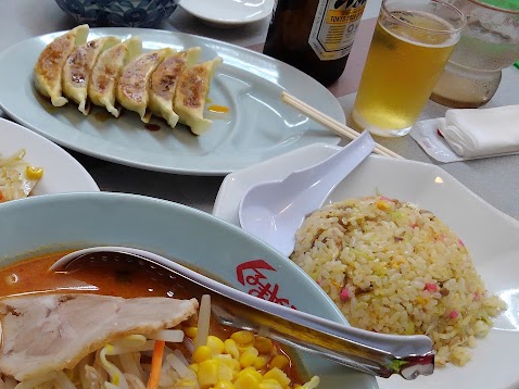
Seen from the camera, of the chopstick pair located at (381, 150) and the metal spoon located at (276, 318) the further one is the chopstick pair.
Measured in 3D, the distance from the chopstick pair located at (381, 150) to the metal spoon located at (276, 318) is 21 cm.
